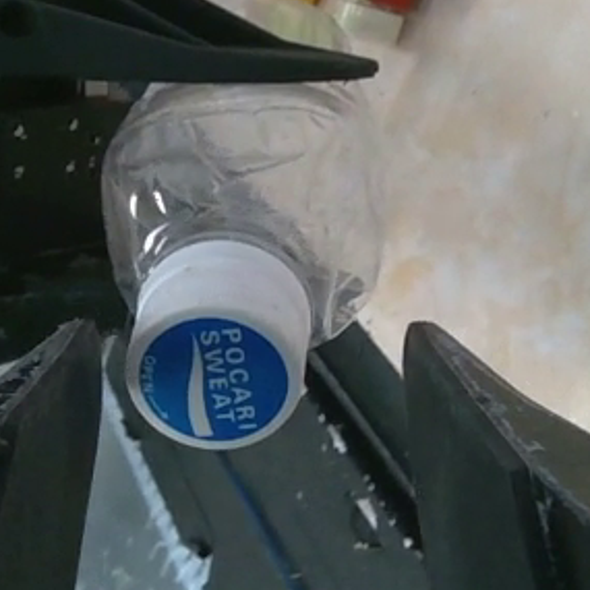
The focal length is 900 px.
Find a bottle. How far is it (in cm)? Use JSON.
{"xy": [243, 191], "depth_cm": 18.1}
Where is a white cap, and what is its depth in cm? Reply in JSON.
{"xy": [224, 315], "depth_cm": 14.1}
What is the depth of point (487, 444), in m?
0.092
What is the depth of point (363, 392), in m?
0.349
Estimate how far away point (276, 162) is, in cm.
18.6
